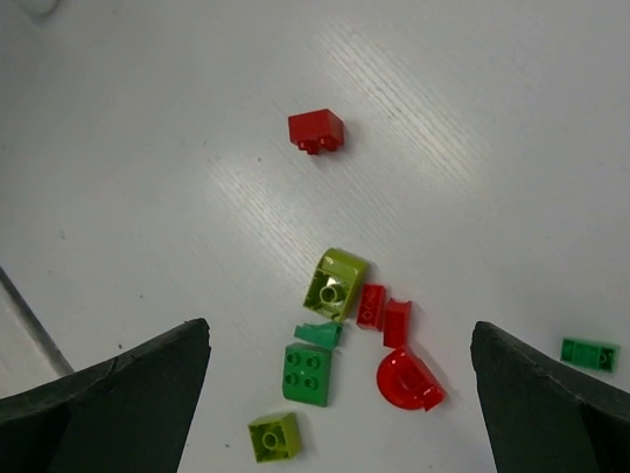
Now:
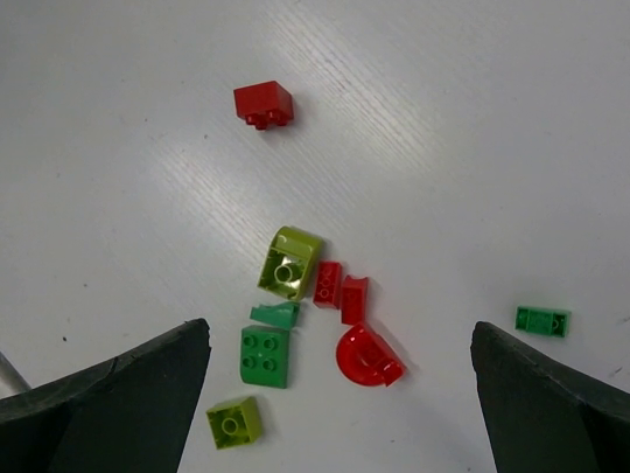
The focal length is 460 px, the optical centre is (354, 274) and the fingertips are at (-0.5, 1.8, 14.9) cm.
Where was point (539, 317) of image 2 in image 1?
[586, 350]
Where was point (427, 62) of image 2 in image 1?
[477, 91]
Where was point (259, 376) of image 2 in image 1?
[300, 393]
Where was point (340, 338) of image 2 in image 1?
[381, 360]
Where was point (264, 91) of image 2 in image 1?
[317, 118]
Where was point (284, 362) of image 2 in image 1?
[325, 381]
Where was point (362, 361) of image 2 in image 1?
[402, 384]
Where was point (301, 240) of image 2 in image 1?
[347, 262]
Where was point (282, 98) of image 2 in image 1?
[334, 125]
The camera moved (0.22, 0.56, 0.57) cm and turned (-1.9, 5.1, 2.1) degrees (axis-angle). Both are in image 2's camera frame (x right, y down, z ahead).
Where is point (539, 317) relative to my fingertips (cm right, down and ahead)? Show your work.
Match in image 1: (586, 350)
Lens distortion: small
Corrected for the turn = (586, 350) rotated by (1.9, -5.1, -2.1) degrees = (538, 324)
Parallax in y = 324 - 317 = 7 px, too small to triangulate
Estimated depth ≈ 30.1 cm
Right of the camera = (x - centre x) * depth / focal length = (539 - 354) * 30.1 / 460 = 12.1 cm
Down from the camera = (y - centre y) * depth / focal length = (317 - 274) * 30.1 / 460 = 2.8 cm
Offset = (right, down, depth) - fingertips = (12.1, 2.8, 30.1) - (-0.5, 1.8, 14.9) = (12.6, 1.0, 15.2) cm
Would the fingertips close on that exact spot? no
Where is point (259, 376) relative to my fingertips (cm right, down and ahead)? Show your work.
Match in image 1: (300, 393)
Lens distortion: small
Corrected for the turn = (300, 393) rotated by (1.9, -5.1, -2.1) degrees = (263, 381)
Parallax in y = 381 - 376 = 5 px, too small to triangulate
Estimated depth ≈ 34.4 cm
Right of the camera = (x - centre x) * depth / focal length = (259 - 354) * 34.4 / 460 = -7.1 cm
Down from the camera = (y - centre y) * depth / focal length = (376 - 274) * 34.4 / 460 = 7.6 cm
Offset = (right, down, depth) - fingertips = (-7.1, 7.6, 34.4) - (-0.5, 1.8, 14.9) = (-6.6, 5.8, 19.5) cm
Would the fingertips close on that exact spot? no
